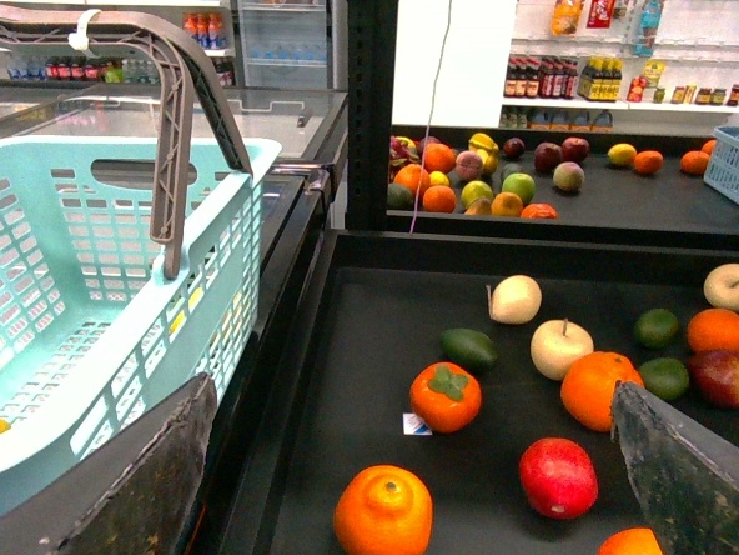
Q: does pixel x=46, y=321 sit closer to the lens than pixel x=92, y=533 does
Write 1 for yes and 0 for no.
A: 0
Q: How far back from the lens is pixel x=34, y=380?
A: Roughly 46.4 centimetres.
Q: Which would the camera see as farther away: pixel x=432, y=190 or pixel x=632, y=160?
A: Pixel x=632, y=160.
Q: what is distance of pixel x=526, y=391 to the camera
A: Close to 68.1 centimetres.
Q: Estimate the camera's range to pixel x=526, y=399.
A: I'd say 66.9 centimetres.
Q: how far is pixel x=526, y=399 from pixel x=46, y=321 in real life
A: roughly 58.1 centimetres
